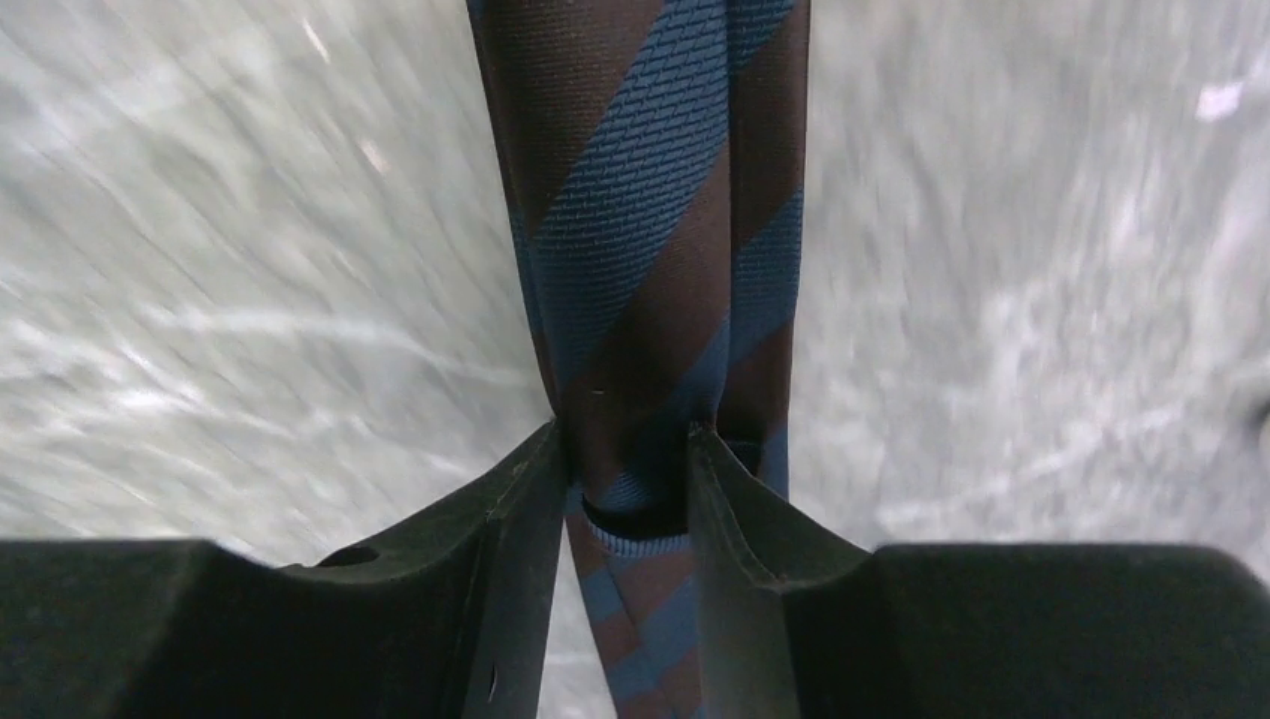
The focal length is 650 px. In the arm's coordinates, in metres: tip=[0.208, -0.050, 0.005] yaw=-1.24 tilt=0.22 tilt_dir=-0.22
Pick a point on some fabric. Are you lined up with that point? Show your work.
Fabric: pixel (646, 90)
Where the gripper would land: (621, 438)
Gap right in the picture ≈ 0.006 m
Gap up in the picture ≈ 0.078 m
Picture right, in the arm's axes = (cos(yaw), sin(yaw)) = (cos(-1.24), sin(-1.24)) = (0.325, -0.946)
Picture up, in the arm's axes = (-sin(yaw), cos(yaw)) = (0.946, 0.325)
Move = gap right × picture right + gap up × picture up = 0.006 × (0.325, -0.946) + 0.078 × (0.946, 0.325) = (0.076, 0.020) m
Target = tip + move = (0.208, -0.050) + (0.076, 0.020) = (0.284, -0.030) m
Length of the move = √(0.076² + 0.020²) = 0.079 m
Lined up (within 0.02 m)? 0.079 ≥ 0.02, so no
